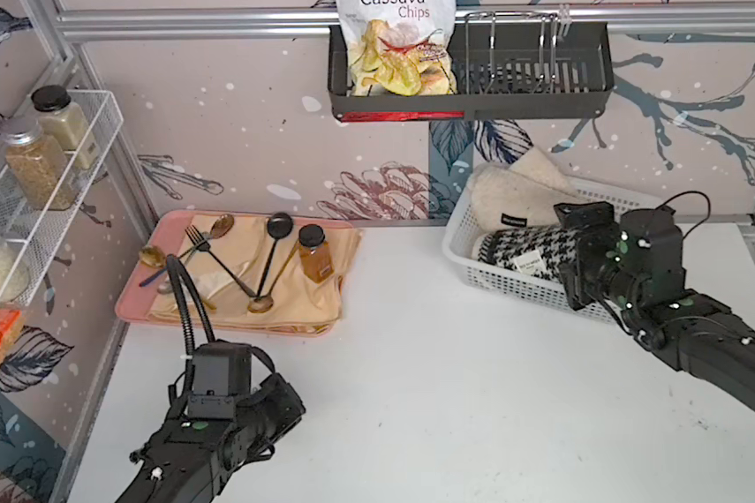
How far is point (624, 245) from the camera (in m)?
0.708
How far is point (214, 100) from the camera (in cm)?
109.3
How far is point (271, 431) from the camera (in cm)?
78.0
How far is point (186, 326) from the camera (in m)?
0.691
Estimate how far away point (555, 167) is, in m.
1.170
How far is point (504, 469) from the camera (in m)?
0.916
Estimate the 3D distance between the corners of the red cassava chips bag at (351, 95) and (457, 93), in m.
0.149
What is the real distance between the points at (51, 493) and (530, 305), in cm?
78.8
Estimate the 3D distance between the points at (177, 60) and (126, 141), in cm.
20.2
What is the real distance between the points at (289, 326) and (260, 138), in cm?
34.5
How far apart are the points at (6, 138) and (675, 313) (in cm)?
78.0
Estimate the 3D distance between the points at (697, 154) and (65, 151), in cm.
103.7
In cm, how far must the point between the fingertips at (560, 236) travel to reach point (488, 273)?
18.0
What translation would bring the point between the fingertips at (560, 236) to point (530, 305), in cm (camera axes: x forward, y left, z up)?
17.6, 1.4, -10.6
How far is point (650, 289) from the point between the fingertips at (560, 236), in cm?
22.6
